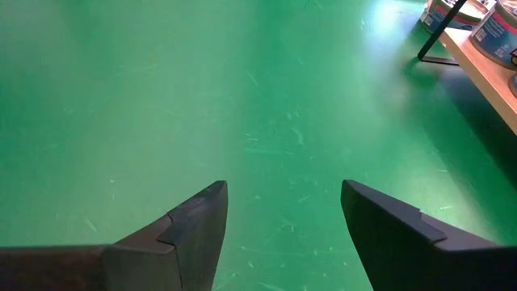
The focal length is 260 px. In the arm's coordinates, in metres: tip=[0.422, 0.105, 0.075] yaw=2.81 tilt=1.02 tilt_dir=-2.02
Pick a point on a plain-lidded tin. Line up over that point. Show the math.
Plain-lidded tin: at (494, 35)
Spot straight below the gripper: (256, 247)
Offset right in the picture ≈ 0.253 m
Offset up in the picture ≈ 0.221 m
Picture right, in the arm's axes = (cos(yaw), sin(yaw)) = (cos(2.81), sin(2.81)) = (-0.946, 0.326)
Picture up, in the arm's axes = (-sin(yaw), cos(yaw)) = (-0.326, -0.946)
Move = offset right × picture right + offset up × picture up = 0.253 × (-0.946, 0.326) + 0.221 × (-0.326, -0.946) = (-0.311, -0.127) m
Target = tip + move = (0.422, 0.105) + (-0.311, -0.127) = (0.111, -0.022) m
Length of the move = √((-0.311)² + (-0.127)²) = 0.336 m
Lined up to begin with (within 0.02 m)? 0.336 ≥ 0.02, so no
